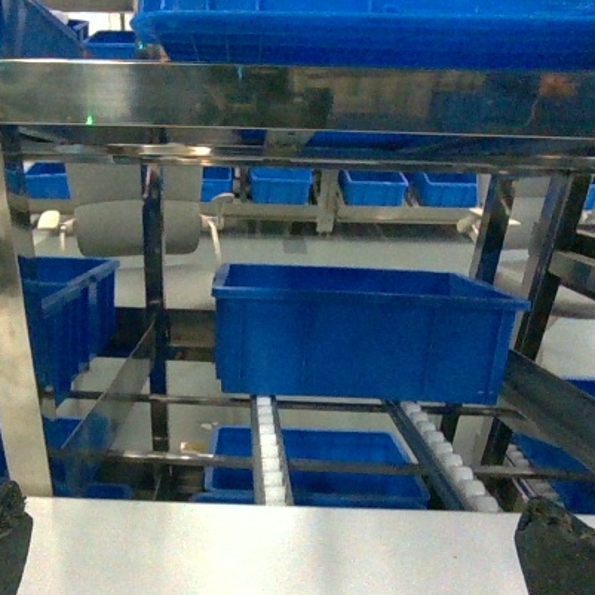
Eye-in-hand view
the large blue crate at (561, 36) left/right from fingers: Right: 184 millimetres.
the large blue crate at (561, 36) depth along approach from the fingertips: 326 millimetres.
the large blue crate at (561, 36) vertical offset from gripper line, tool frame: Up: 62 millimetres.
